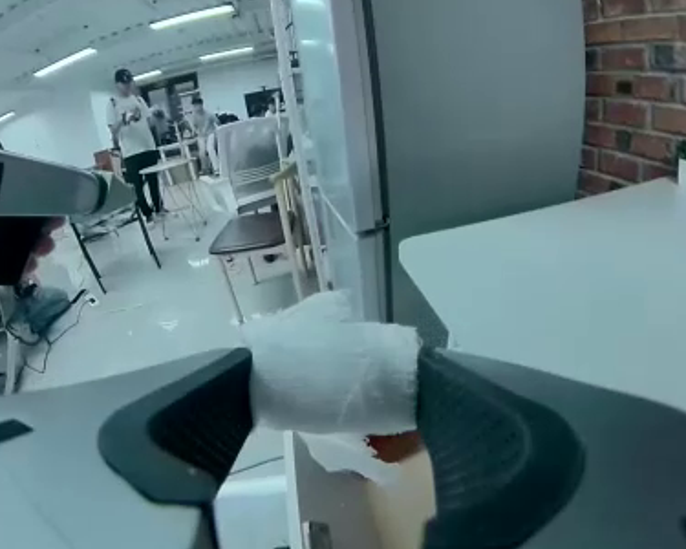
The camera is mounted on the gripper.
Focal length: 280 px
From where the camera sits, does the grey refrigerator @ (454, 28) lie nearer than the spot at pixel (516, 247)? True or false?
False.
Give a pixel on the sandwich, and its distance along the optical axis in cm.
No sandwich visible.
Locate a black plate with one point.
No black plate in view.
